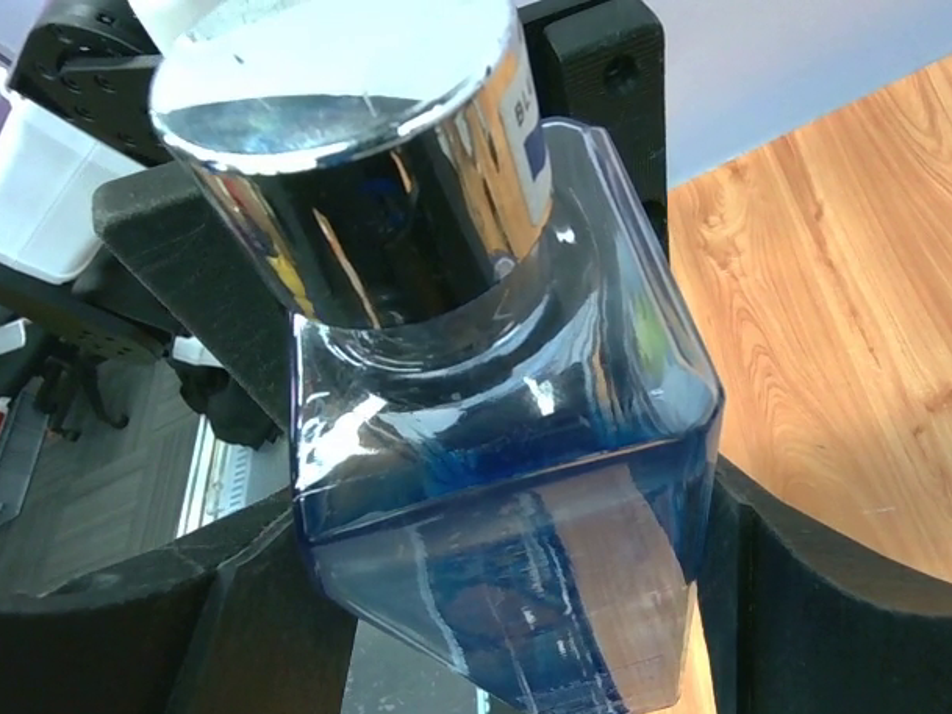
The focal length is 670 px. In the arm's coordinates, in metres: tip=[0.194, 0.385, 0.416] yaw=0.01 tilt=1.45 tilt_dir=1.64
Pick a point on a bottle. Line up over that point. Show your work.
Bottle: pixel (510, 397)
Where the gripper would land: (818, 685)
Offset right in the picture ~ 0.029 m (measured in the arm's xy plane; from this camera angle, the point appears left of the landing spot)
Offset up in the picture ~ -0.021 m (measured in the arm's xy plane; from this camera angle, the point appears above the landing spot)
Picture right, in the arm's axes = (cos(yaw), sin(yaw)) = (cos(0.01), sin(0.01)) = (1.000, 0.010)
Picture up, in the arm's axes = (-sin(yaw), cos(yaw)) = (-0.010, 1.000)
Move = offset right * picture right + offset up * picture up = 0.029 * (1.000, 0.010) + (-0.021) * (-0.010, 1.000) = (0.029, -0.021) m
Target = tip + move = (0.194, 0.385) + (0.029, -0.021) = (0.223, 0.364) m
Distance to move = sqrt(0.029**2 + (-0.021)**2) = 0.036 m
Lined up already (within 0.02 m)? 0.036 >= 0.02, so no
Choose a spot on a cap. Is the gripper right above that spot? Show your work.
Cap: pixel (344, 113)
Where the gripper would land: (818, 685)
Offset right in the picture ~ 0.032 m (measured in the arm's xy plane; from this camera angle, the point appears left of the landing spot)
Offset up in the picture ~ -0.011 m (measured in the arm's xy plane; from this camera angle, the point appears above the landing spot)
Picture right, in the arm's axes = (cos(yaw), sin(yaw)) = (cos(0.01), sin(0.01)) = (1.000, 0.010)
Picture up, in the arm's axes = (-sin(yaw), cos(yaw)) = (-0.010, 1.000)
Move = offset right * picture right + offset up * picture up = 0.032 * (1.000, 0.010) + (-0.011) * (-0.010, 1.000) = (0.032, -0.011) m
Target = tip + move = (0.194, 0.385) + (0.032, -0.011) = (0.226, 0.374) m
Distance to move = sqrt(0.032**2 + (-0.011)**2) = 0.034 m
Lined up (within 0.02 m)? 0.034 >= 0.02, so no
